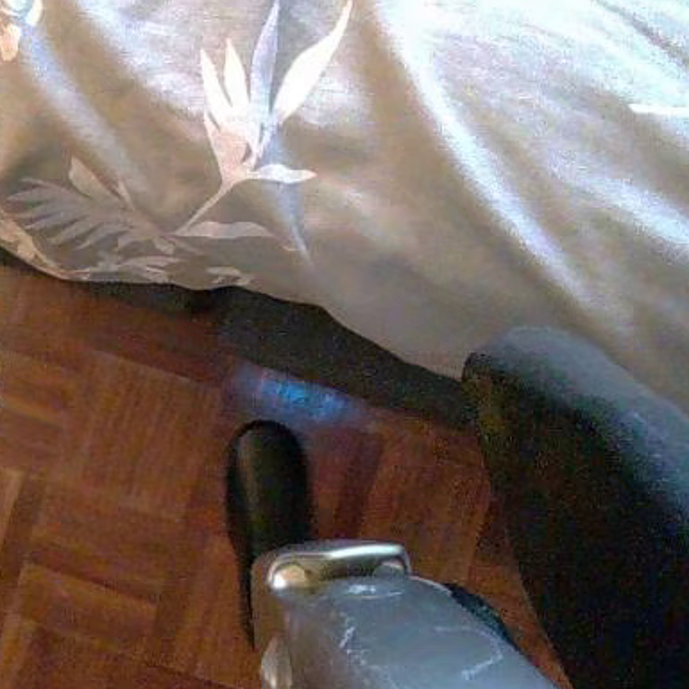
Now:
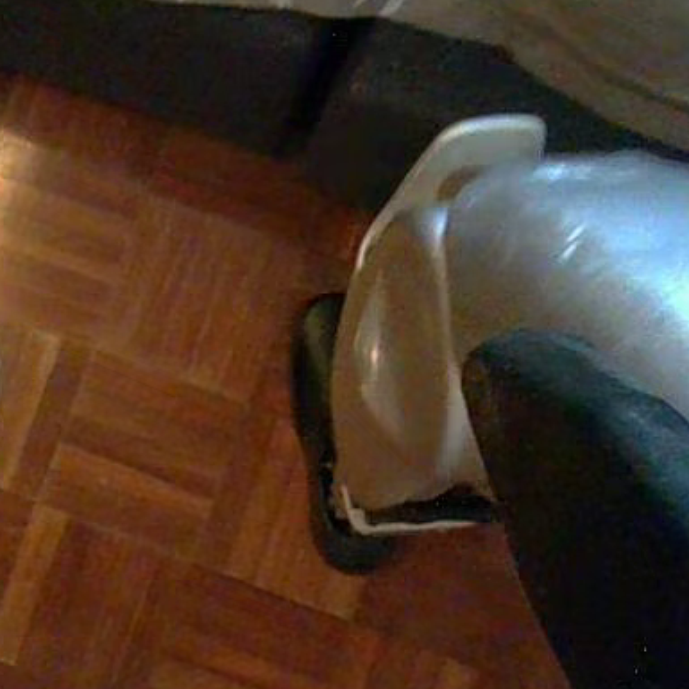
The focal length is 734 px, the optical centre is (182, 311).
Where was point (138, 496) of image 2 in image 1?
[93, 604]
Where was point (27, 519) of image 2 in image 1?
[0, 628]
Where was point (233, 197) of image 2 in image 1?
[161, 350]
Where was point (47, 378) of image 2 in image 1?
[11, 508]
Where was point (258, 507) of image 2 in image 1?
[195, 609]
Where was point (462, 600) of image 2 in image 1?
hidden
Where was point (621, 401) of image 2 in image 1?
on the gripper
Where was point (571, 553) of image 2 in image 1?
on the gripper
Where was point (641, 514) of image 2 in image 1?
on the gripper
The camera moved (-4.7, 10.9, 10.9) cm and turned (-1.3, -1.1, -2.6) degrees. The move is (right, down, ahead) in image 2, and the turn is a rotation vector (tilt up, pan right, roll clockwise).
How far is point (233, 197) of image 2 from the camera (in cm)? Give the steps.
Same point in image 1: (161, 350)
Lens distortion: small
Without the rotation = (161, 350) rotated by (1.3, 1.1, 2.6) degrees = (174, 333)
Parallax in y = 333 − 197 = 136 px
Pixels from centre = 333 − 311 = 22 px
Depth = (focal length × move down − pixels from centre × move ahead) / parallax = (734 × 10.9 − 22 × 10.9) / 136 = (8000.6 − 239.8) / 136 = 7760.8 / 136 = 57.1 cm
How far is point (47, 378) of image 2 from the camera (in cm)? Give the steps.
Same point in image 1: (11, 508)
Lens distortion: small
Without the rotation = (11, 508) rotated by (1.3, 1.1, 2.6) degrees = (18, 482)
Parallax in y = 482 − 378 = 104 px
Pixels from centre = 482 − 311 = 171 px
Depth = (focal length × move down − pixels from centre × move ahead) / parallax = (734 × 10.9 − 171 × 10.9) / 104 = (8000.6 − 1863.9) / 104 = 6136.7 / 104 = 59.0 cm
